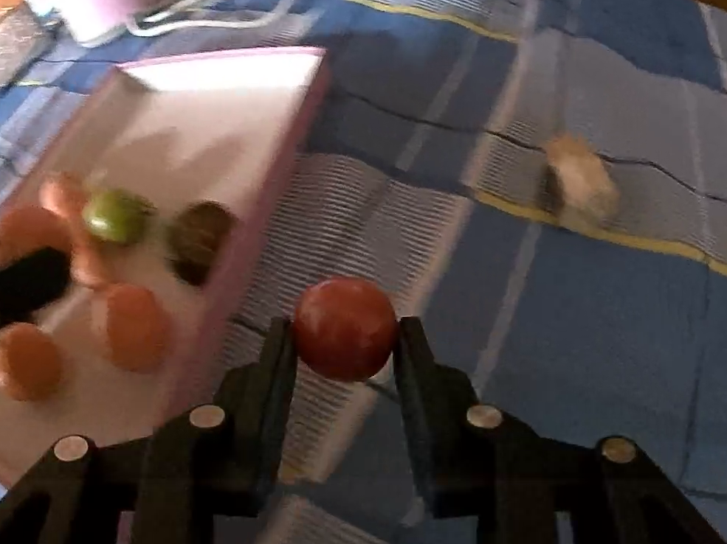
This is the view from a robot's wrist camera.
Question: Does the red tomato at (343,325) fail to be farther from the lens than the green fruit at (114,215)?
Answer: Yes.

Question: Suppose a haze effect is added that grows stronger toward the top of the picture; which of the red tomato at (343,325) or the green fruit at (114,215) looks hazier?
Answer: The green fruit.

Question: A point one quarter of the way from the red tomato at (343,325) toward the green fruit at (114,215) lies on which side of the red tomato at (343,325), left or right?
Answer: Left.

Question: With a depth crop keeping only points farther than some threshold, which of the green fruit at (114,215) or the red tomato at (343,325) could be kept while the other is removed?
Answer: The green fruit.

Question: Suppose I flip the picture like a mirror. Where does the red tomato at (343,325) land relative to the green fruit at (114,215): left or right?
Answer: Left.

